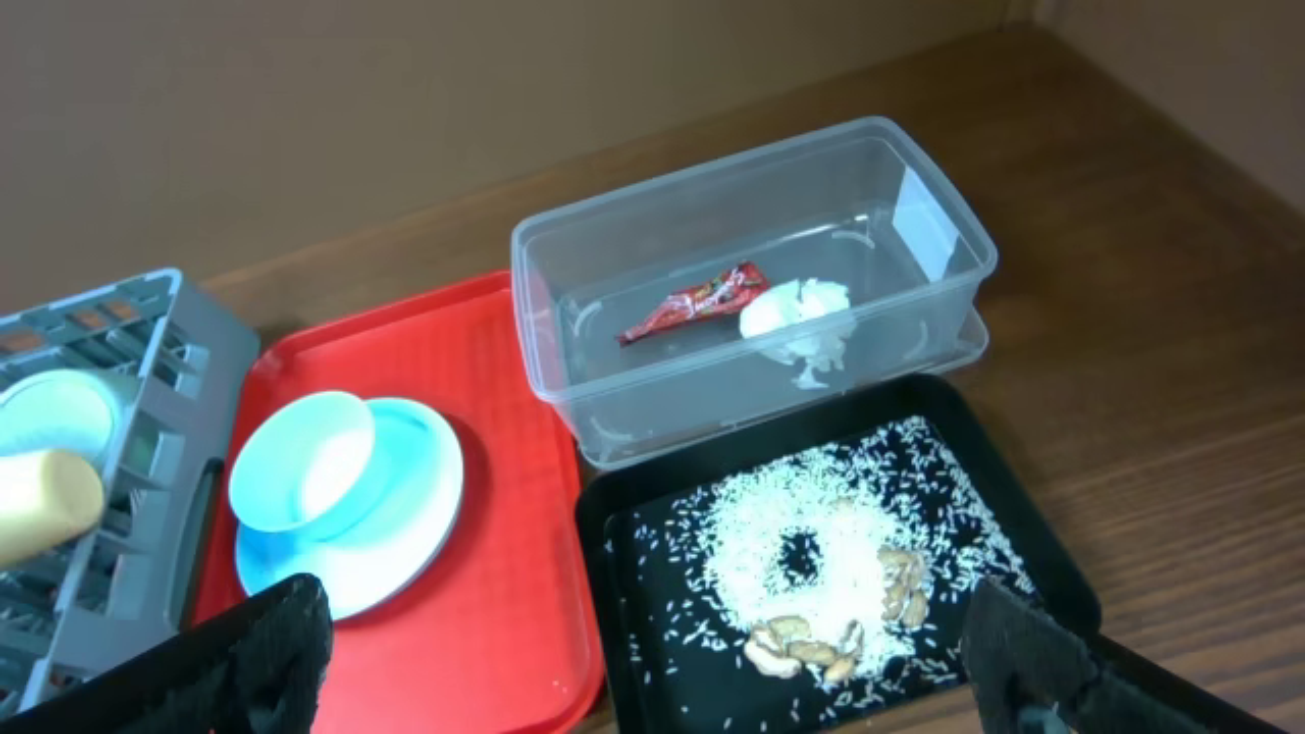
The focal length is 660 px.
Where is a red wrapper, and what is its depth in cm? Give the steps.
Location: (714, 298)
Opposite edges: (618, 341), (764, 277)
Size in the image = √((764 - 618)² + (341 - 277)²) = 159 px
Physical size ≈ 13.2 cm
Depth = focal length × physical size / size in the image = 660 × 13.2 / 159 = 54.8 cm
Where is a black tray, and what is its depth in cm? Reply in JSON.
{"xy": [718, 686], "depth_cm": 39.6}
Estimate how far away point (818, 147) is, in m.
0.523
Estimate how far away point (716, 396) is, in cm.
46.6
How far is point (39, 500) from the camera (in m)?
0.406
